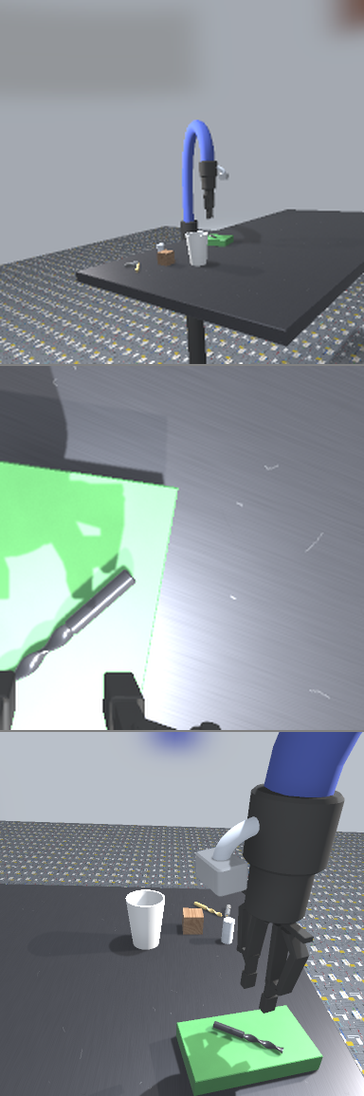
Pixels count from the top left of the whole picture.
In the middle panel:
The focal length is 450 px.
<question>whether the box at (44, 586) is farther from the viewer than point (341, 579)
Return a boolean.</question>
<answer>false</answer>
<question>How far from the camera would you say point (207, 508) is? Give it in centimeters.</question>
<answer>25.0 cm</answer>
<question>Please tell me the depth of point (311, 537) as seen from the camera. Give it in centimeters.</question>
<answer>26.9 cm</answer>
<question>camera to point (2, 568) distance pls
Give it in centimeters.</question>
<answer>19.8 cm</answer>
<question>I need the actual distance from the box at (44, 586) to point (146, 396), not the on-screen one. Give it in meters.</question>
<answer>0.110 m</answer>
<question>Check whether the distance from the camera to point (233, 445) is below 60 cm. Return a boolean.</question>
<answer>true</answer>
